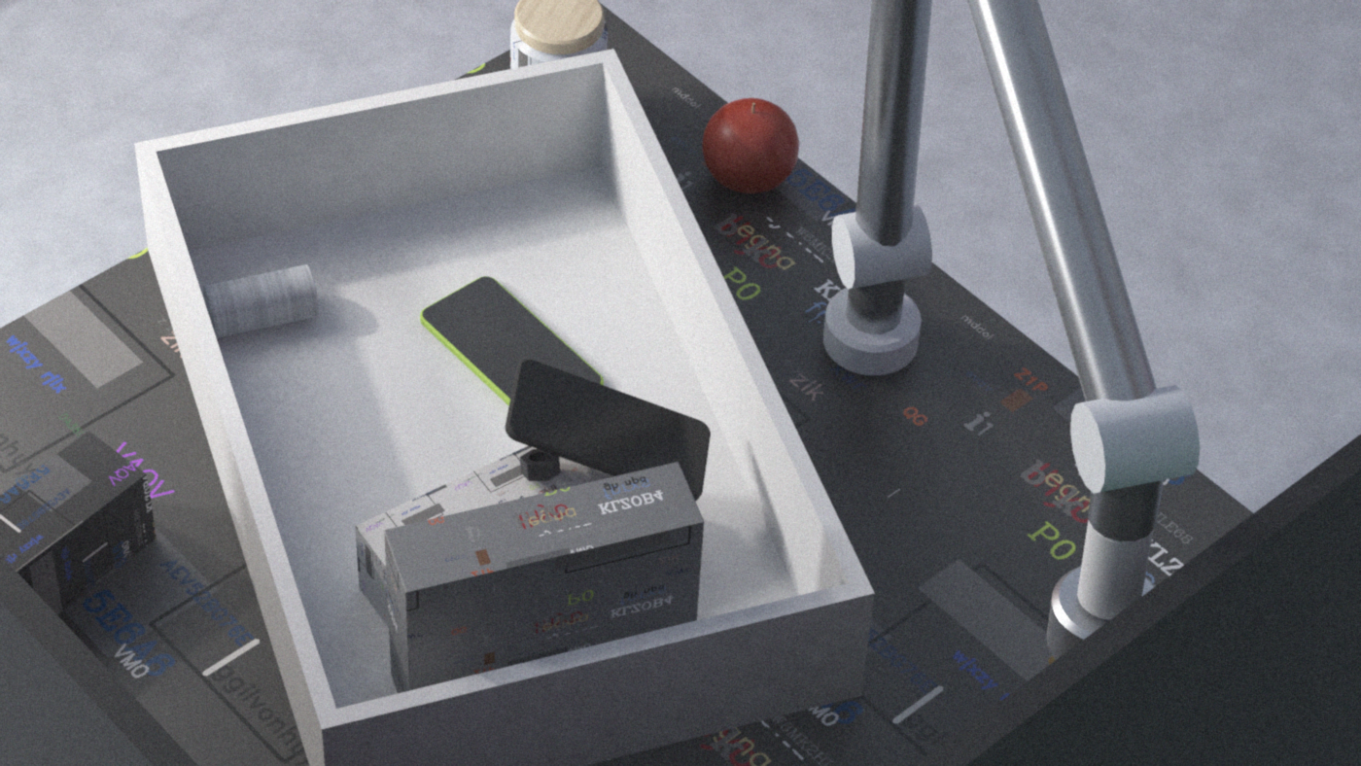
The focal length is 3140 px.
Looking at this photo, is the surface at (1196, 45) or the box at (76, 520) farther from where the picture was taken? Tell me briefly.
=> Farther: the surface at (1196, 45)
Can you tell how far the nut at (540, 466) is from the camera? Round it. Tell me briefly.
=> Roughly 2.3 metres from the viewpoint.
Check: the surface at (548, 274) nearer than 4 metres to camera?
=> yes
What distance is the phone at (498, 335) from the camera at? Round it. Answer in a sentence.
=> The depth is 2.5 metres.
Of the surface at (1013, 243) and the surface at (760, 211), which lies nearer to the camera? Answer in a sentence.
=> The surface at (760, 211) is nearer.
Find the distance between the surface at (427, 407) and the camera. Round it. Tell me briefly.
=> Roughly 2.5 metres.
